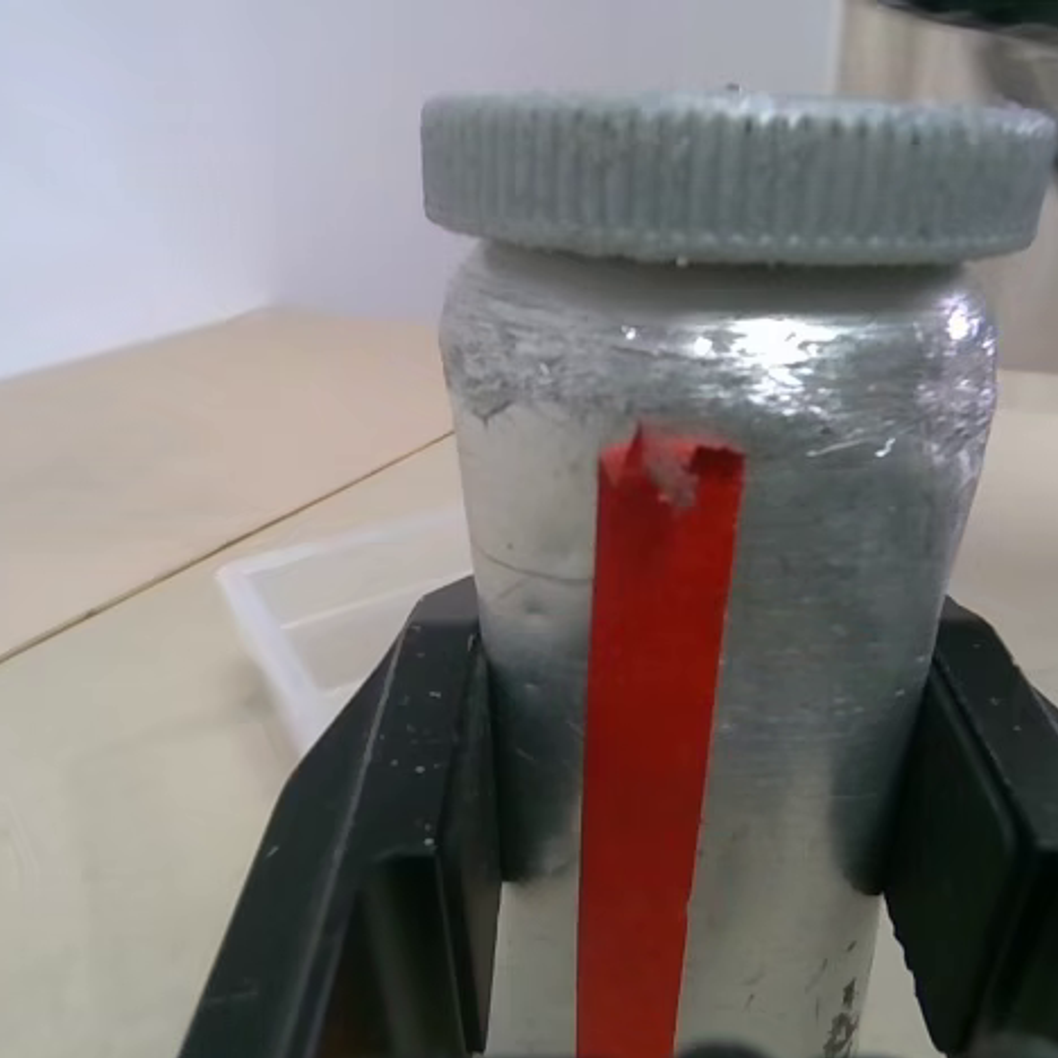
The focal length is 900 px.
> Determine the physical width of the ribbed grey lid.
10 millimetres
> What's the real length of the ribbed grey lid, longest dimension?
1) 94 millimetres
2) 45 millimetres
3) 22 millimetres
2)
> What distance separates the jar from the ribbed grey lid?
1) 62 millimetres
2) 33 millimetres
2)
